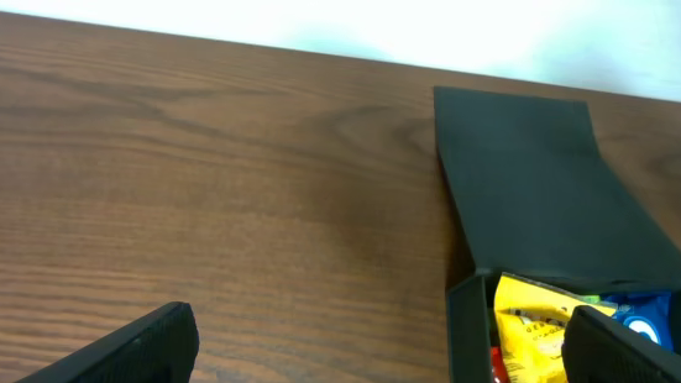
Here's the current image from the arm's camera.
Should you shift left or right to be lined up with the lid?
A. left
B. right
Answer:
B. right
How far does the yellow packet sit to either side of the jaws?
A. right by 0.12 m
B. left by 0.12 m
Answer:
A. right by 0.12 m
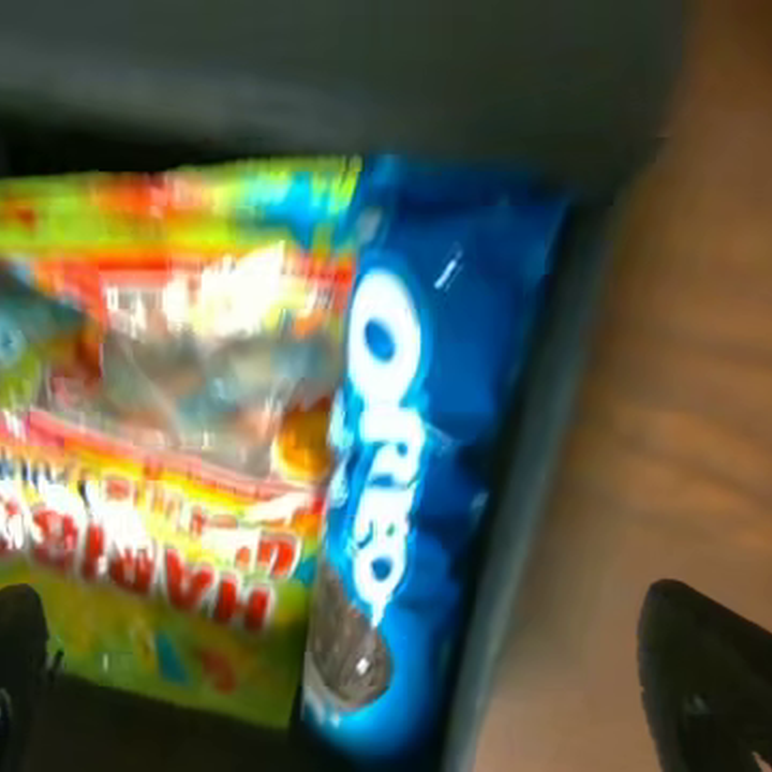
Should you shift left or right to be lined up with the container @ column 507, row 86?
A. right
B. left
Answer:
A. right
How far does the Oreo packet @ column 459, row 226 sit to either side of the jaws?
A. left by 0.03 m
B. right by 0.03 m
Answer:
B. right by 0.03 m
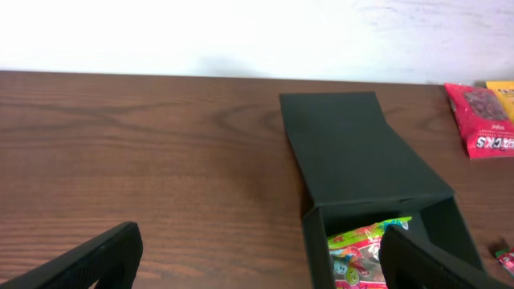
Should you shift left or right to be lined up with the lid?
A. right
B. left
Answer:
A. right
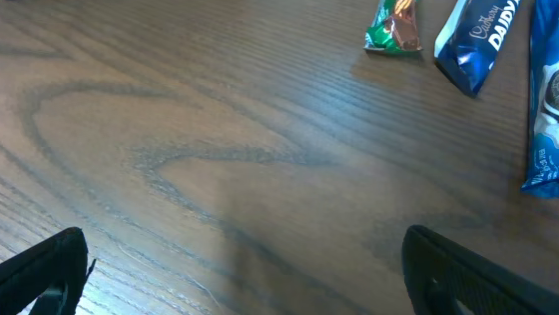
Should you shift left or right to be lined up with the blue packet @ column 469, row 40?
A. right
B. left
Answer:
A. right
